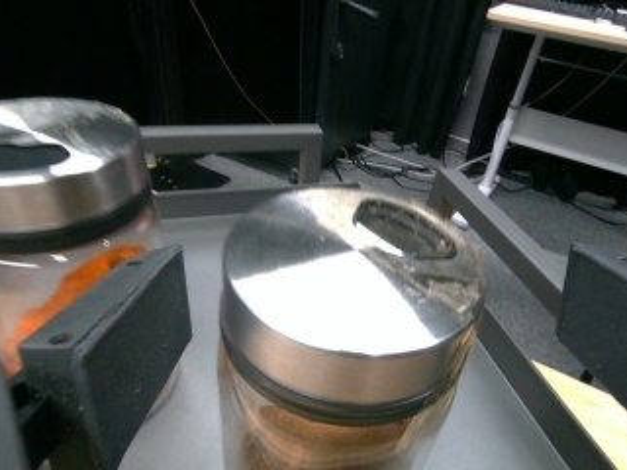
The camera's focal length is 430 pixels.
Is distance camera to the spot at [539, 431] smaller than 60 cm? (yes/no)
yes
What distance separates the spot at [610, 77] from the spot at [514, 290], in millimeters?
1222 mm
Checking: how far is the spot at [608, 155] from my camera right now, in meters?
1.759 m
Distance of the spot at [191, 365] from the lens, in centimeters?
27.5 cm
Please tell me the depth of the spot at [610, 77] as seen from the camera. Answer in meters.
1.860 m
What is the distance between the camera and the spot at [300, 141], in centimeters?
42.5 cm
